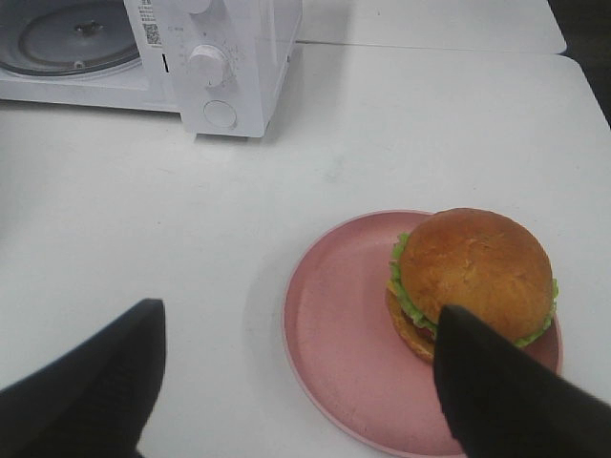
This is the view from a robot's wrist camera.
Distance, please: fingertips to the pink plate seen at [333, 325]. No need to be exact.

~276 millimeters.

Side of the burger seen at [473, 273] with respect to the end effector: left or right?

Right.

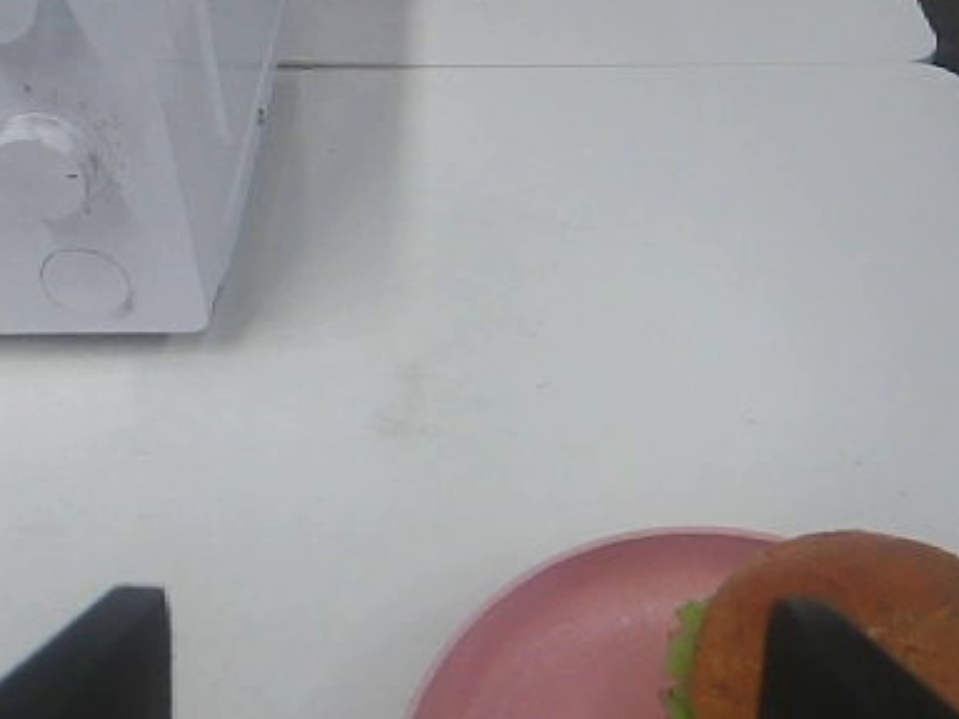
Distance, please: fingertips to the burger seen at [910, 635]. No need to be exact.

~234 millimeters.

